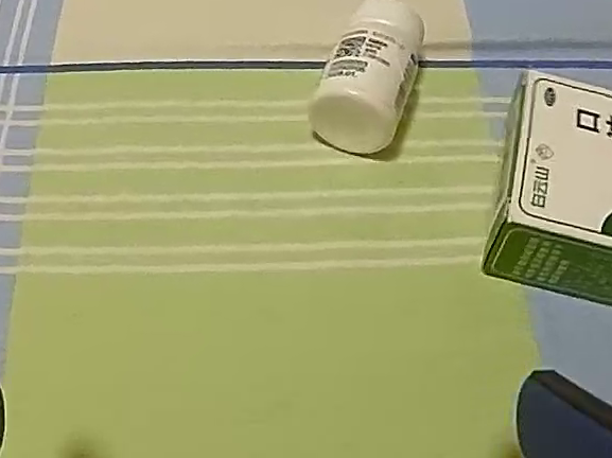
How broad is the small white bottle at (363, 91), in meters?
0.026m
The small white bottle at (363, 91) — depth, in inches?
8.9in
